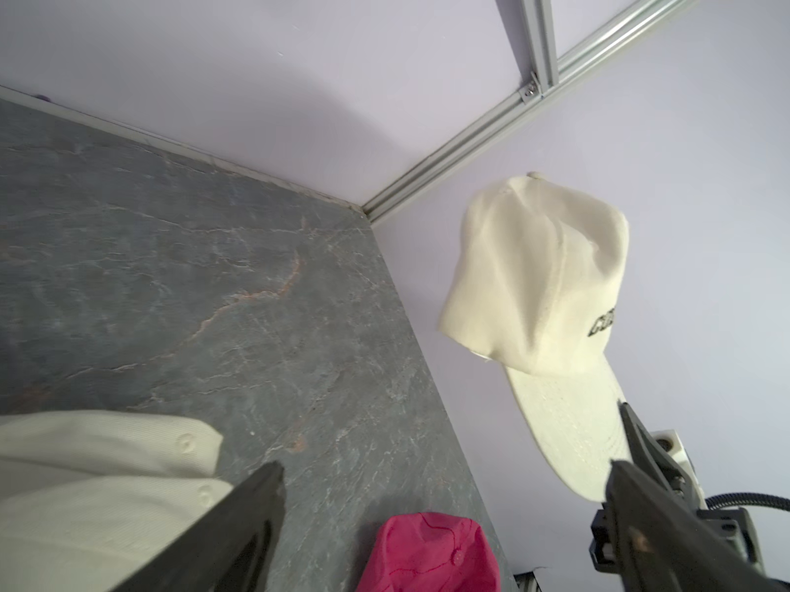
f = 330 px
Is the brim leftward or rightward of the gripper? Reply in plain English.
Aligning the TCP with the brim requires a shift to the right.

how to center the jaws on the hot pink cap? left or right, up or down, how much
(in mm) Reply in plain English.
The gripper is lined up with the hot pink cap once it moves 6 mm left and 303 mm down.

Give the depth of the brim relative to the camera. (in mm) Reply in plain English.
Seen from the camera, the brim lies at a depth of 206 mm.

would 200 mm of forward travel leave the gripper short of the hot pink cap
No

